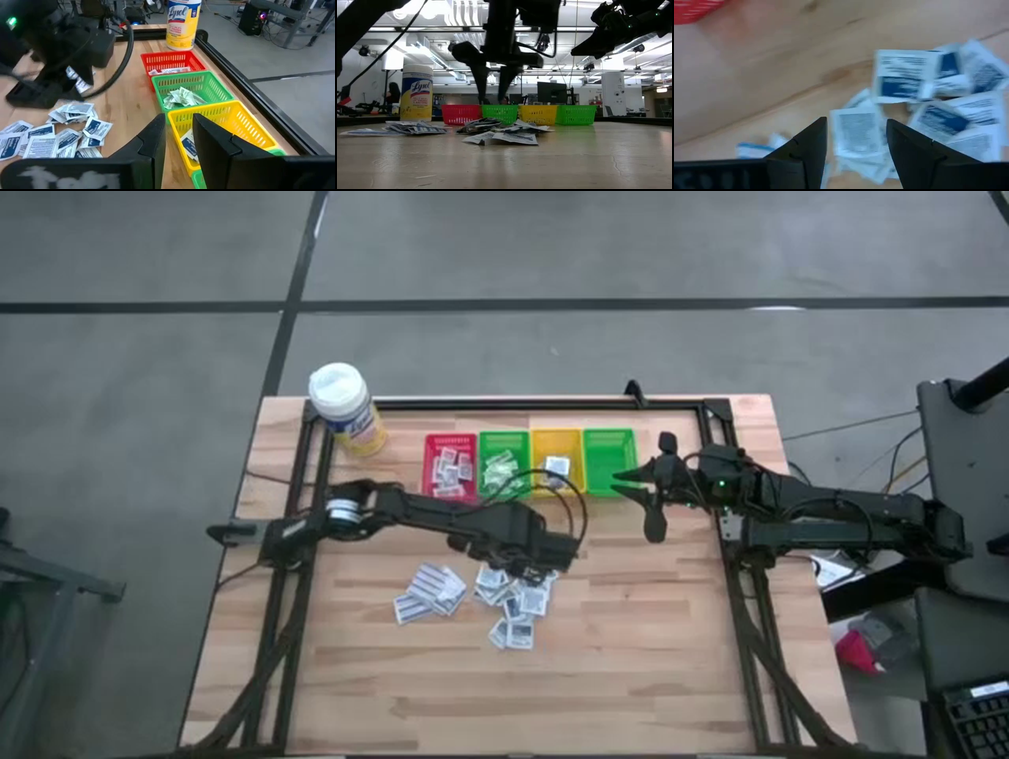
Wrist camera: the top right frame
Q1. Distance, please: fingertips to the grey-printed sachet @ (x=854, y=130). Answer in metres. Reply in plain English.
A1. It measures 0.048m.

